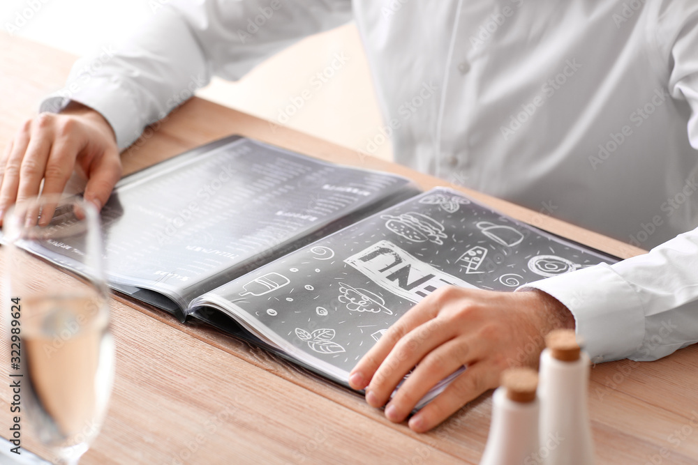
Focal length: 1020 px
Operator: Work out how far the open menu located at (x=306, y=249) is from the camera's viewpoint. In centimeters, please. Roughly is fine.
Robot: about 82 cm
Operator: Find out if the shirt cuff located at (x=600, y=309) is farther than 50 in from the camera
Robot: no
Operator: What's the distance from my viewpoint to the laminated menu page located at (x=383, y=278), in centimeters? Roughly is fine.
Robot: about 79 cm
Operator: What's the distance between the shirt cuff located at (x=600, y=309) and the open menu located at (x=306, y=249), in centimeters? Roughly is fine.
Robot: about 23 cm
